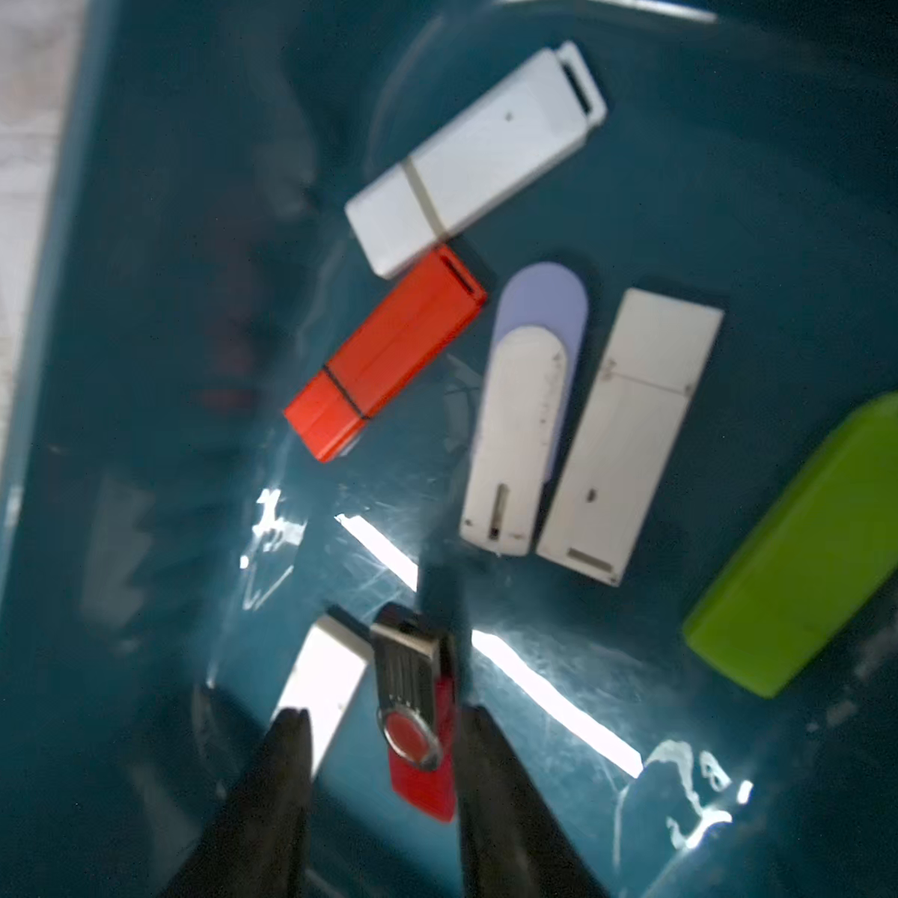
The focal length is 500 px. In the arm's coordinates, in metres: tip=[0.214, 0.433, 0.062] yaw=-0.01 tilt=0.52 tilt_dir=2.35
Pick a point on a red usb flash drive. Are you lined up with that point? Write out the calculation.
Red usb flash drive: pixel (411, 700)
Spot straight below the gripper: (424, 672)
Gap right in the picture ≈ -0.004 m
Gap up in the picture ≈ -0.008 m
Picture right, in the arm's axes = (cos(yaw), sin(yaw)) = (cos(-0.01), sin(-0.01)) = (1.000, -0.010)
Picture up, in the arm's axes = (-sin(yaw), cos(yaw)) = (0.010, 1.000)
Move = gap right * picture right + gap up * picture up = -0.004 * (1.000, -0.010) + (-0.008) * (0.010, 1.000) = (-0.004, -0.008) m
New position = tip + move = (0.214, 0.433) + (-0.004, -0.008) = (0.210, 0.425) m
Length of the move = sqrt((-0.004)^2 + (-0.008)^2) = 0.009 m
Lined up (within 0.02 m)? 0.009 < 0.02, so yes
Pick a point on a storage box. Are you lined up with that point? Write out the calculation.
Storage box: pixel (143, 390)
Spot straight below the gripper: (424, 672)
Gap right in the picture ≈ -0.051 m
Gap up in the picture ≈ 0.059 m
Picture right, in the arm's axes = (cos(yaw), sin(yaw)) = (cos(-0.01), sin(-0.01)) = (1.000, -0.010)
Picture up, in the arm's axes = (-sin(yaw), cos(yaw)) = (0.010, 1.000)
Move = gap right * picture right + gap up * picture up = -0.051 * (1.000, -0.010) + 0.059 * (0.010, 1.000) = (-0.050, 0.060) m
New position = tip + move = (0.214, 0.433) + (-0.050, 0.060) = (0.164, 0.493) m
Length of the move = sqrt((-0.050)^2 + 0.060^2) = 0.078 m
Lined up (within 0.02 m)? 0.078 >= 0.02, so no
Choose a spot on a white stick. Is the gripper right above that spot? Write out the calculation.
White stick: pixel (326, 683)
Spot straight below the gripper: (424, 672)
Gap right in the picture ≈ -0.032 m
Gap up in the picture ≈ -0.015 m
Picture right, in the arm's axes = (cos(yaw), sin(yaw)) = (cos(-0.01), sin(-0.01)) = (1.000, -0.010)
Picture up, in the arm's axes = (-sin(yaw), cos(yaw)) = (0.010, 1.000)
Move = gap right * picture right + gap up * picture up = -0.032 * (1.000, -0.010) + (-0.015) * (0.010, 1.000) = (-0.032, -0.015) m
New position = tip + move = (0.214, 0.433) + (-0.032, -0.015) = (0.182, 0.418) m
Length of the move = sqrt((-0.032)^2 + (-0.015)^2) = 0.035 m
Lined up (within 0.02 m)? 0.035 >= 0.02, so no
